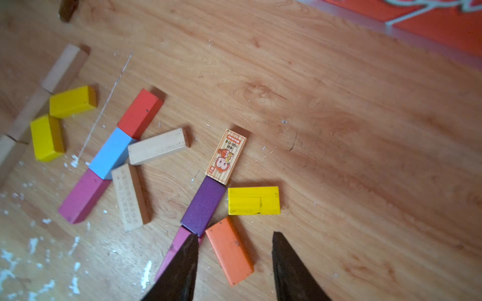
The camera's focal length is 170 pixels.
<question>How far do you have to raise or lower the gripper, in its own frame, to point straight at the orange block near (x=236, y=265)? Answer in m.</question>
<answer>Down 0.105 meters</answer>
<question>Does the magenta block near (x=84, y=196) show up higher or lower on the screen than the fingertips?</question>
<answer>Higher</answer>
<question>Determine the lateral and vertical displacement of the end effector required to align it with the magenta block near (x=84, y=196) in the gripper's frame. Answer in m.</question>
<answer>Left 0.195 meters and down 0.061 meters</answer>
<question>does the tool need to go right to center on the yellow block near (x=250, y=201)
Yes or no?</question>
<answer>Yes</answer>
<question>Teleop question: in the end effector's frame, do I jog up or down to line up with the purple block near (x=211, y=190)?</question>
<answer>Down</answer>
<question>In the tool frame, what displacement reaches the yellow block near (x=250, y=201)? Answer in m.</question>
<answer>Right 0.015 meters, down 0.054 meters and forward 0.088 meters</answer>
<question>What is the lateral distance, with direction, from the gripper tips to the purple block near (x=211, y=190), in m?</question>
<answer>Left 0.031 meters</answer>
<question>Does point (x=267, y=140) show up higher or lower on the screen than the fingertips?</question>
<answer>Higher</answer>
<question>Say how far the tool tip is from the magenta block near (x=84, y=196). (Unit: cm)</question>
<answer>22.9 centimeters</answer>
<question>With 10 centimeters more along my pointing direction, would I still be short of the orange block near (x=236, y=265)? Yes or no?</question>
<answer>No</answer>
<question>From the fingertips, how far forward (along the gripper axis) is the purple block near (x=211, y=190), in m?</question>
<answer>0.098 meters</answer>
